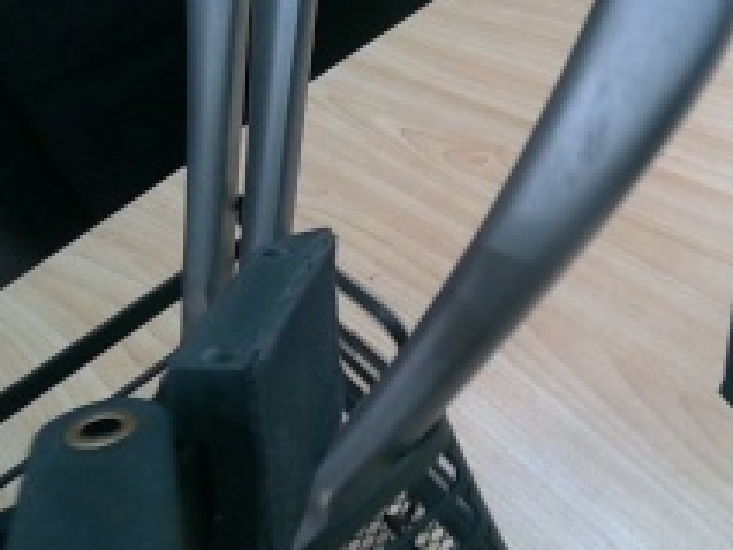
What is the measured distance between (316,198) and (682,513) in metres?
0.252

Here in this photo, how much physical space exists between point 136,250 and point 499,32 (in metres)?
0.262

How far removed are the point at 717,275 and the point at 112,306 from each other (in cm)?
29.5

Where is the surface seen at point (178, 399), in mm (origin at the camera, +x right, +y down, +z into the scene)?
(-17, 11, 73)

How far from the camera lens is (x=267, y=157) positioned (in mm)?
134

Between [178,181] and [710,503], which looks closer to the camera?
[710,503]

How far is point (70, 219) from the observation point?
4.013ft

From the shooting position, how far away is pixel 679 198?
326 millimetres

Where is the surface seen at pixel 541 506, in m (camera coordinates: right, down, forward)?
(0.059, 0.077, 0.249)

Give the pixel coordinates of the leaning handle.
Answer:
(565,153)

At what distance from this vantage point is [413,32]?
0.519 m

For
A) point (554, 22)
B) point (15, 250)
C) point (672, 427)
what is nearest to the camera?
point (672, 427)

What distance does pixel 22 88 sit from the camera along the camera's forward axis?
1.101 meters

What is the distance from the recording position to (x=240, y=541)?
0.249ft

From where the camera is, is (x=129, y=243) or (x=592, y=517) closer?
(x=592, y=517)

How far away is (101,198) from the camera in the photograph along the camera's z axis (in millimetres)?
1237

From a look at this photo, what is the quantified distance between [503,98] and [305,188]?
124 millimetres

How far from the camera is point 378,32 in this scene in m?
1.403
